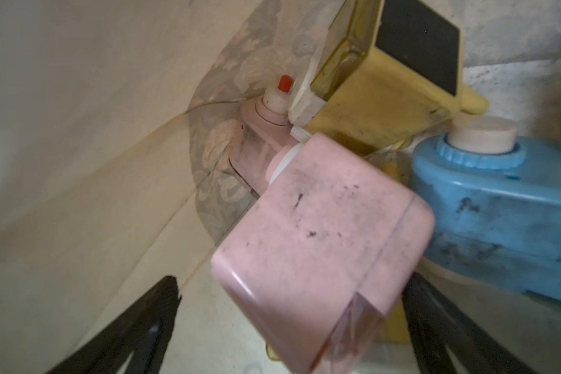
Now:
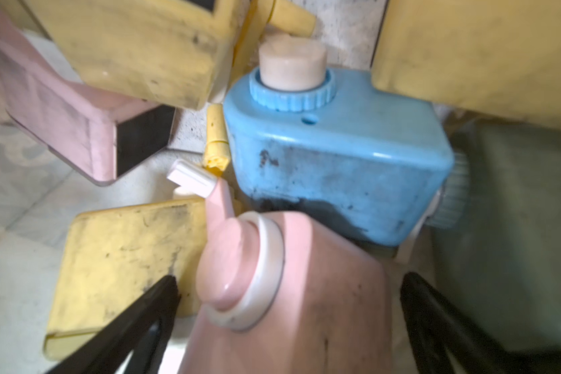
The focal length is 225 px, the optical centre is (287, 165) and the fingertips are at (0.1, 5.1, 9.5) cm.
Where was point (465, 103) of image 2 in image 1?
out of view
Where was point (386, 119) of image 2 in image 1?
out of view
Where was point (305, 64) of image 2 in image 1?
[505, 134]
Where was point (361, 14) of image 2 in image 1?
[530, 94]
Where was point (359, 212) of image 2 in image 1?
out of view
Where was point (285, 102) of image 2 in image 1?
[484, 162]
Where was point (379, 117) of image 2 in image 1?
out of view
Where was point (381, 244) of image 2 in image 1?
out of view
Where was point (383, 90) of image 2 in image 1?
out of view
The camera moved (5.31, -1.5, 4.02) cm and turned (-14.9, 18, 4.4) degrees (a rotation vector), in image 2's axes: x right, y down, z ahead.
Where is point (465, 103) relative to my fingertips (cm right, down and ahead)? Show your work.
In image 1: out of view, so can't triangulate
Estimated depth ≈ 7.6 cm
Right of the camera ≈ 6.1 cm
Down from the camera ≈ -1.9 cm
From the fingertips = (right, down, depth) - fingertips = (6.1, -1.9, 7.6) - (0.1, 5.1, 9.5) = (6.0, -7.0, -1.9) cm
Would the fingertips close on that exact spot? no
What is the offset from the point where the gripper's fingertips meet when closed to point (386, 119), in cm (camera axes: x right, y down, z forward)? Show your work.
In image 1: out of view, so can't triangulate
Estimated depth ≈ 7.5 cm
Right of the camera = (x - centre x) × depth / focal length = (386 - 287) × 7.5 / 225 = 3.3 cm
Down from the camera = (y - centre y) × depth / focal length = (119 - 165) × 7.5 / 225 = -1.5 cm
From the fingertips = (right, down, depth) - fingertips = (3.3, -1.5, 7.5) - (0.1, 5.1, 9.5) = (3.2, -6.6, -2.0) cm
Would the fingertips close on that exact spot? no
